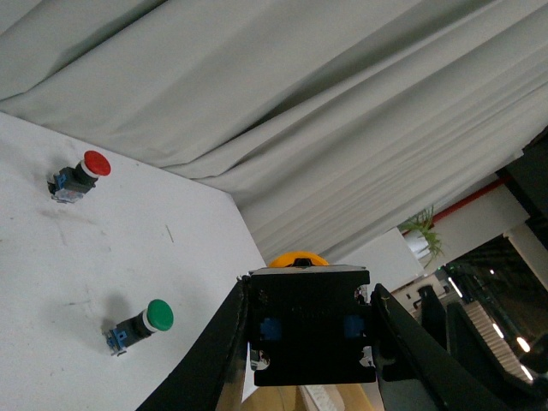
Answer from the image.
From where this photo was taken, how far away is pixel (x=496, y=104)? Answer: approx. 1064 mm
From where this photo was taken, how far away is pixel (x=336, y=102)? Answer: approx. 736 mm
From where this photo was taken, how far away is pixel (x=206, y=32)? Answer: approx. 439 mm
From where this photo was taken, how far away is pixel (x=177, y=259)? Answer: approx. 613 mm
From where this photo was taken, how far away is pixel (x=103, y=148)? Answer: approx. 582 mm
